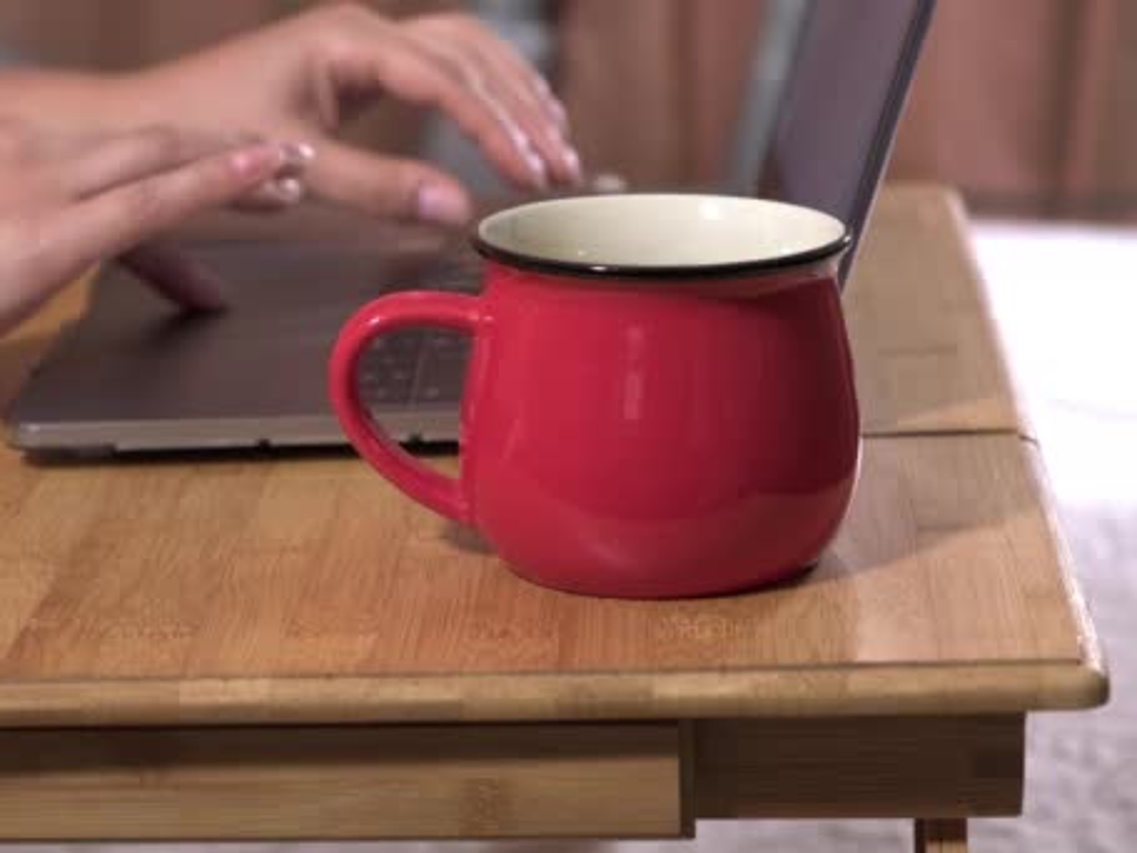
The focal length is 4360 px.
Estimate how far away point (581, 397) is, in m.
0.994
